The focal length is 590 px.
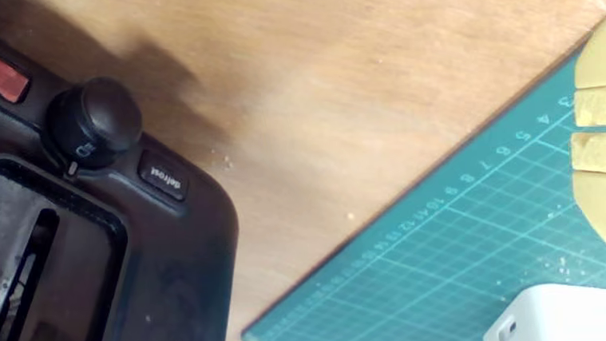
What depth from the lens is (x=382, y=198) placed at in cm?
37.1

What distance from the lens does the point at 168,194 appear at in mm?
275

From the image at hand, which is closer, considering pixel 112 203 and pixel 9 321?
pixel 9 321

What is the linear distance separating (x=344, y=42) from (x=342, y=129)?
61mm

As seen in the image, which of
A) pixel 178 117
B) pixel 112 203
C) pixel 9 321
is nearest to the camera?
pixel 9 321

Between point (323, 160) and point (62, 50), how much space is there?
0.157 m

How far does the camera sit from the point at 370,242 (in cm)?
40.7

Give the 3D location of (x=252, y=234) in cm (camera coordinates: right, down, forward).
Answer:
(-3.5, 4.5, 41.4)

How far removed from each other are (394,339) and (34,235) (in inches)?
14.50

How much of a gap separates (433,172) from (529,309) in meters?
0.152

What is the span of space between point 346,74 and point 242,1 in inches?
2.56

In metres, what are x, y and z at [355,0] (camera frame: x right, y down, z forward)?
(0.023, -0.074, 0.257)

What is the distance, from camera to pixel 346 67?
0.945ft

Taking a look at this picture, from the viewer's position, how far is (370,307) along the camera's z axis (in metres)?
0.478

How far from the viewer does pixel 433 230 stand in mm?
391

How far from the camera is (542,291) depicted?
0.430 m

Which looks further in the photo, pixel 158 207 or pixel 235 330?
pixel 235 330

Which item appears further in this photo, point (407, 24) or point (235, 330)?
point (235, 330)

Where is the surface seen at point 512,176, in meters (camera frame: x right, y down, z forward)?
(0.116, 0.003, 0.343)

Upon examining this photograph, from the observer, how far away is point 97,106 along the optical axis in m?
0.231

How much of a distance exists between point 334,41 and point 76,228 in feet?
0.468

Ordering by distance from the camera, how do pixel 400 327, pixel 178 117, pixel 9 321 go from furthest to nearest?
pixel 400 327 → pixel 178 117 → pixel 9 321

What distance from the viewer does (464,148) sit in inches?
12.97
